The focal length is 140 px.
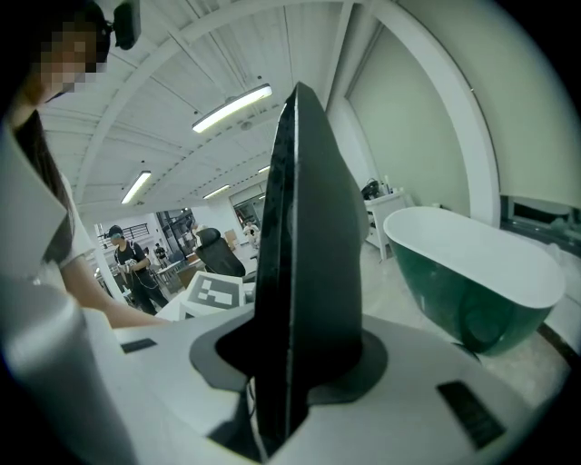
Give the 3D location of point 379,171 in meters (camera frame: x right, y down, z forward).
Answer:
(1.400, -1.009, 1.871)

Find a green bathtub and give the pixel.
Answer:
(473, 281)

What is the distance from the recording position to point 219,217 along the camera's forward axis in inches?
199.97

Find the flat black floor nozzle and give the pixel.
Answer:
[314,227]

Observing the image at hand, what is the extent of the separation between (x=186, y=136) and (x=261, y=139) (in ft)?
5.87

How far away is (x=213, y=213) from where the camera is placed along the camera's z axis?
5.05 m

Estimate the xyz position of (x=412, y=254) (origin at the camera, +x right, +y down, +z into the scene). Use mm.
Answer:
(712, 122, 649)

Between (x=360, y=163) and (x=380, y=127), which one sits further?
(x=360, y=163)

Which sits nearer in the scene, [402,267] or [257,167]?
[402,267]

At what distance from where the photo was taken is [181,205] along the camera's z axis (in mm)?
4261

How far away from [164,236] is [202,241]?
623.9 cm

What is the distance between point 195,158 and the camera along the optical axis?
2366 mm

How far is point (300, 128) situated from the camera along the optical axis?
0.217 feet

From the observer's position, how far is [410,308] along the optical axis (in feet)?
2.63

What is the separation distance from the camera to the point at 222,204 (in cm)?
494.9

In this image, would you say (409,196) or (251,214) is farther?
(251,214)

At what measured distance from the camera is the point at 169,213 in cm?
486.9

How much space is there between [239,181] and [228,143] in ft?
6.25

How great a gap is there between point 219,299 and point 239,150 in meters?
3.91
